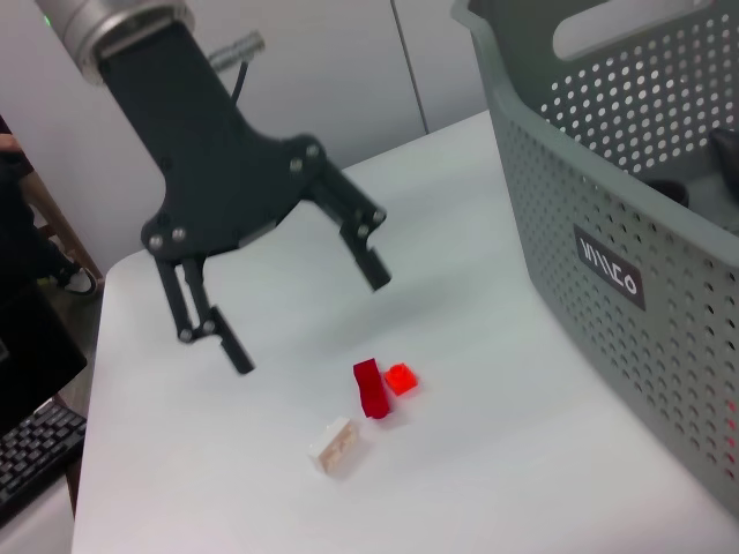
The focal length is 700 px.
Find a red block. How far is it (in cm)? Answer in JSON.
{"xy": [372, 387], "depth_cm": 43.2}
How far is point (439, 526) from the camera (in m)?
0.354
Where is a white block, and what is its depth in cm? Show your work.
Pixel: (336, 447)
Endpoints: (316, 465), (354, 422)
Size in the image = √((354 - 316)² + (465 - 422)²) = 57 px
True size ≈ 3.4 cm
Distance from the camera = focal length × true size / size in the image = 700 × 3.4 / 57 = 41.8 cm
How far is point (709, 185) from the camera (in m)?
0.500
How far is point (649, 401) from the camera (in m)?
0.331
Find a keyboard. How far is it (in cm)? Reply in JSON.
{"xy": [34, 456], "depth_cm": 82.0}
